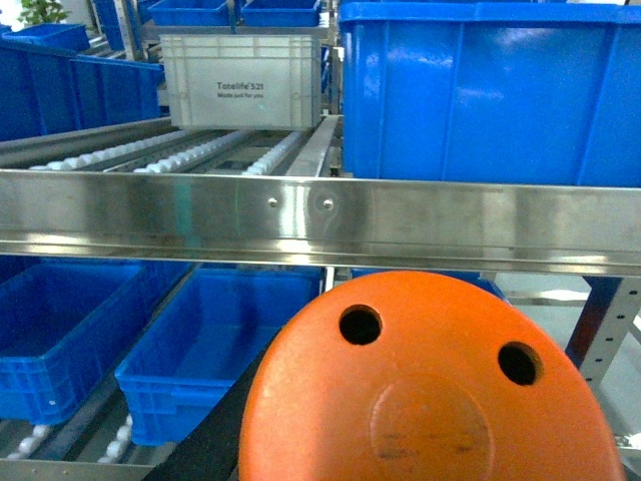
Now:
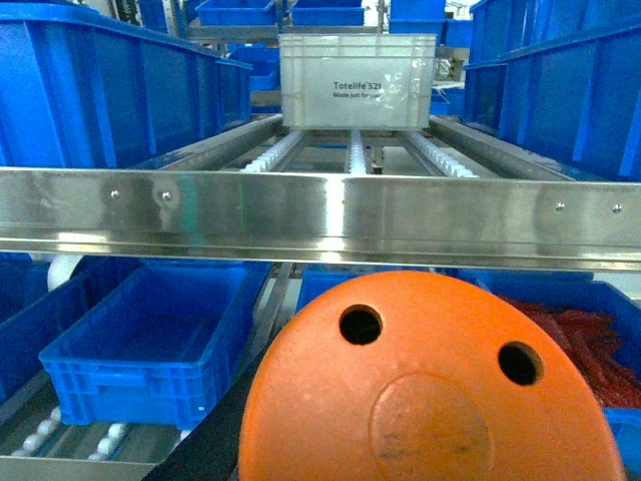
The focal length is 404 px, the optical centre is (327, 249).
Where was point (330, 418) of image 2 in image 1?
moved
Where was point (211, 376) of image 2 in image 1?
[65, 370]
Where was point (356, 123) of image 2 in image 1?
[242, 123]
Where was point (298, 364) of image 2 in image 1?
moved
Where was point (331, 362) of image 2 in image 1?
moved
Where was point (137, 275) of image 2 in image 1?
[31, 272]
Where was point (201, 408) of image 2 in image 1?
[52, 402]
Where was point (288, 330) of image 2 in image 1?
on the gripper
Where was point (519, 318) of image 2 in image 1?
on the gripper
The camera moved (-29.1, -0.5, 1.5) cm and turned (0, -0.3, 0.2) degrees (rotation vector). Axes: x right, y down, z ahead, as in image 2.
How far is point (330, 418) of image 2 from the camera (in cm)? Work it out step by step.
In image 1: it moved, so can't triangulate
Estimated depth ≈ 7.2 cm
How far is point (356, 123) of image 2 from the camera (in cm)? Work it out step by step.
In image 1: (242, 123)
Lens distortion: small
Corrected for the turn = (242, 123) rotated by (0, 0.3, -0.2) degrees = (244, 123)
Parallax in x = 244 - 356 = -112 px
Pixels from centre = 244 - 327 = -83 px
Depth = (focal length · move right - pixels from centre · move ahead) / parallax = (404 · (-29.1) - (-83) · 1.5) / (-112) = (-11756.4 - (-124.5)) / (-112) = -11631.9 / (-112) = 103.9 cm
